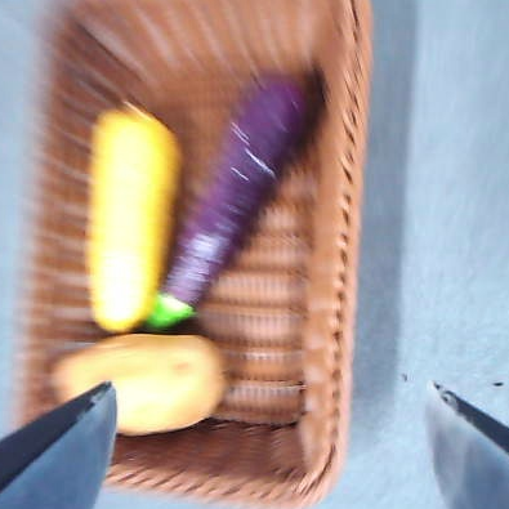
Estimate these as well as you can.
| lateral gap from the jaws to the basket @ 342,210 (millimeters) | right 33 |
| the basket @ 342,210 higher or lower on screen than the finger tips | higher |
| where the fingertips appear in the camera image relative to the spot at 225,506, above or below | above |
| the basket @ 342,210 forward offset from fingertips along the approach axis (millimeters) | 182 |
